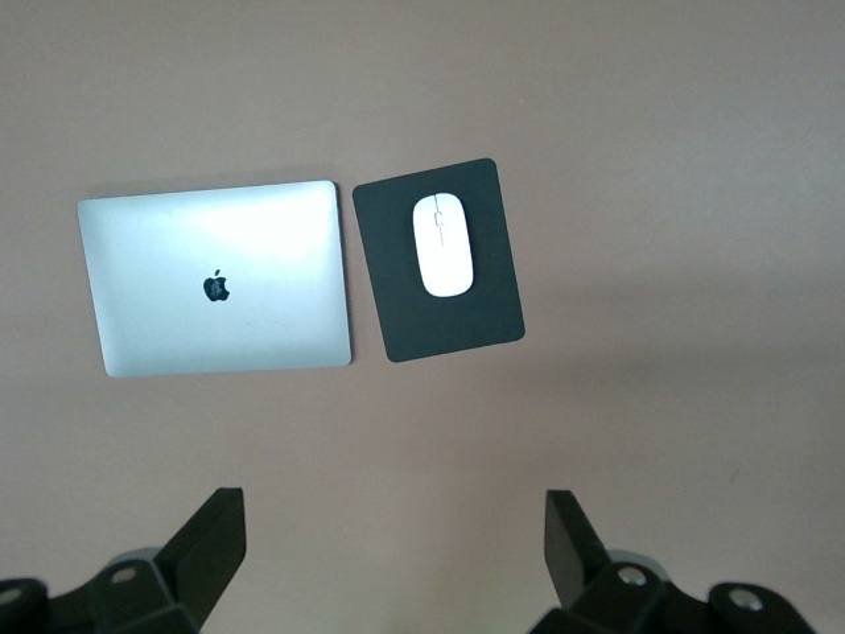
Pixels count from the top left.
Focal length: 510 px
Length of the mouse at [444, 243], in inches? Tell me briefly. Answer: A ruler laid along the mouse at [444, 243] would read about 4 in.
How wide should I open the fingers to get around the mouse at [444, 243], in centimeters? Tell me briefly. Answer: A grasp on the mouse at [444, 243] requires a jaw opening of about 6 cm.
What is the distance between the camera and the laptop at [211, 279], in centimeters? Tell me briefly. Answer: The range from the camera to the laptop at [211, 279] is 59 cm.
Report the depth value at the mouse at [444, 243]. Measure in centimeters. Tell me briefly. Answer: From the viewpoint of this photo, the mouse at [444, 243] is 56 cm away.
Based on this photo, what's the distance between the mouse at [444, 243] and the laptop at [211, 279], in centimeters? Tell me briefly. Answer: Going straight from the mouse at [444, 243] to the laptop at [211, 279] covers 27 cm.
